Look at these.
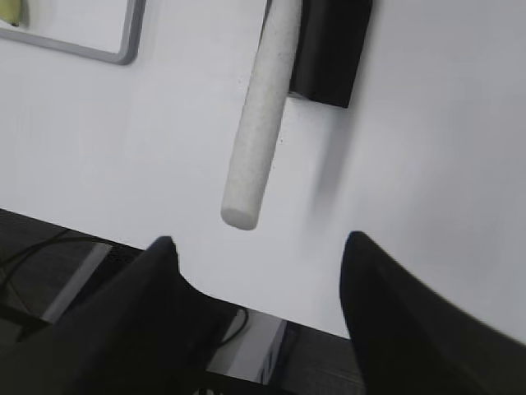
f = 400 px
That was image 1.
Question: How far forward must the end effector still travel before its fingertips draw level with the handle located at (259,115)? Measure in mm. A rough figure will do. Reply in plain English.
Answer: The handle located at (259,115) lies ahead of the gripper tips, along the gripper axis, by 75 millimeters.

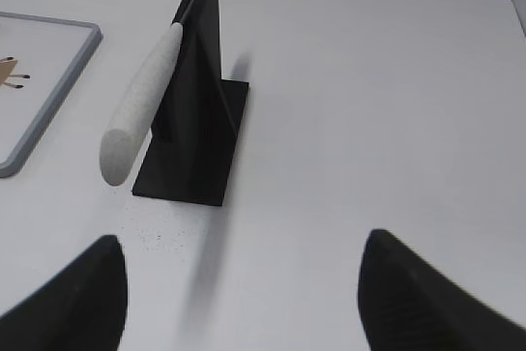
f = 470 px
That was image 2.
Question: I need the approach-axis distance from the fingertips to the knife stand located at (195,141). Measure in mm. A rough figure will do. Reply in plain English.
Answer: Ignoring sideways offset, the knife stand located at (195,141) is ahead of the fingertips along the tool axis by 278 millimeters.

